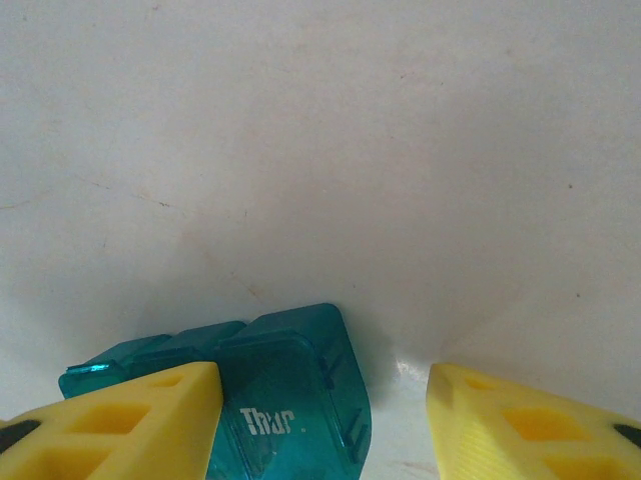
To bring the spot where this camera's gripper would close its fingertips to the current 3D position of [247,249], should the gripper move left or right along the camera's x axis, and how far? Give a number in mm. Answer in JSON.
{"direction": "left", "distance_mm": 21}

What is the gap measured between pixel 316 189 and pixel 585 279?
0.061 meters

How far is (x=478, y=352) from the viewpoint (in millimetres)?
91

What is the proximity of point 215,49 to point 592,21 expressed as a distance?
0.080 meters

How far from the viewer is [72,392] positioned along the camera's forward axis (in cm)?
11.1

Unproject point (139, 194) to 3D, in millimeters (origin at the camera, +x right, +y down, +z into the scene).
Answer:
(-53, -14, 117)

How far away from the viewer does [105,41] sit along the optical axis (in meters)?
0.109

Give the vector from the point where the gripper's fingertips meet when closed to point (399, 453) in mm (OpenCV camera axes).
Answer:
(20, 24, 11)

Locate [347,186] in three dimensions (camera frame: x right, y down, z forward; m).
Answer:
(0.007, -0.013, 0.094)

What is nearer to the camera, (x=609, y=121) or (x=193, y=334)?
(x=609, y=121)

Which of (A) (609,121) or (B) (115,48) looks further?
(B) (115,48)

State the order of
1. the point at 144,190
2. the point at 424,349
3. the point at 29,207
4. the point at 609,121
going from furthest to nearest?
the point at 29,207 > the point at 144,190 > the point at 424,349 > the point at 609,121

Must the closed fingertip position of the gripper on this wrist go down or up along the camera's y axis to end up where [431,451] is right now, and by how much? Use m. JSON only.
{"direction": "down", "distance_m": 0.021}

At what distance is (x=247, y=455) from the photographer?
3.74 inches

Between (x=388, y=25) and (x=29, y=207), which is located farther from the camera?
(x=29, y=207)

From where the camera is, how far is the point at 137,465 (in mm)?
55

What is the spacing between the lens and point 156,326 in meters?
0.127

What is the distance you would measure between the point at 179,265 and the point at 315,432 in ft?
0.205

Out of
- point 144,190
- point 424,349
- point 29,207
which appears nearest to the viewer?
point 424,349

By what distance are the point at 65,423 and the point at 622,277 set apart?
10.5cm

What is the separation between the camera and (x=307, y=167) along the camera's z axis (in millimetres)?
96

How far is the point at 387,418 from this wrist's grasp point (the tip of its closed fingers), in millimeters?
24

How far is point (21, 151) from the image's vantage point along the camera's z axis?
0.132 m

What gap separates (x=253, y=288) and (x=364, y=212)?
39mm

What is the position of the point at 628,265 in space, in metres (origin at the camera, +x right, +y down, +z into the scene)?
(0.061, 0.005, 0.076)

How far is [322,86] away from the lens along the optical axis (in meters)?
0.090
